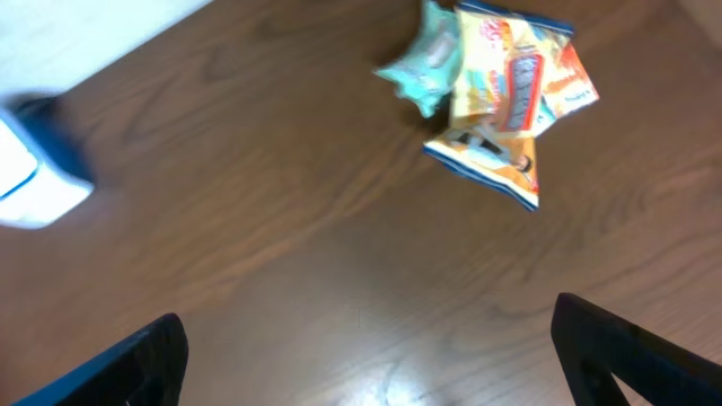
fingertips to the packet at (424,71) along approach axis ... 0.367 m.
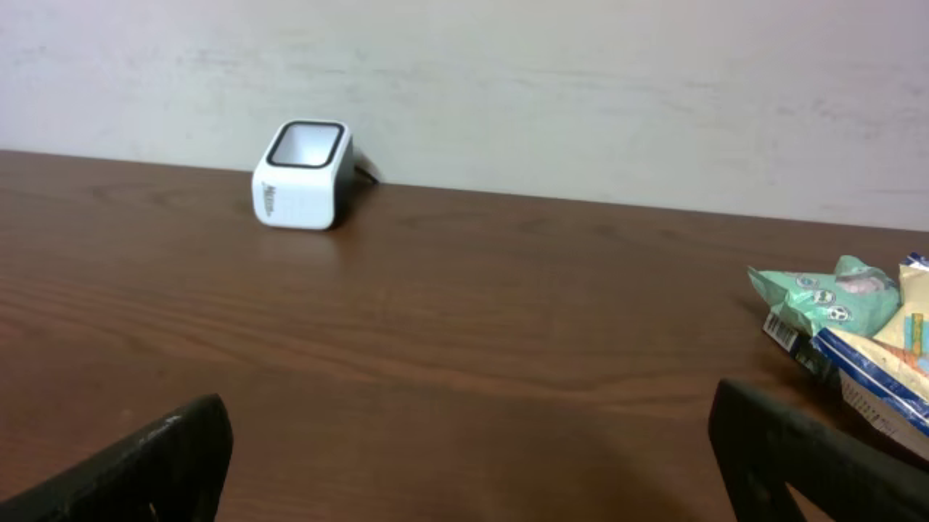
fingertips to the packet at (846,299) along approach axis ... 0.230 m.
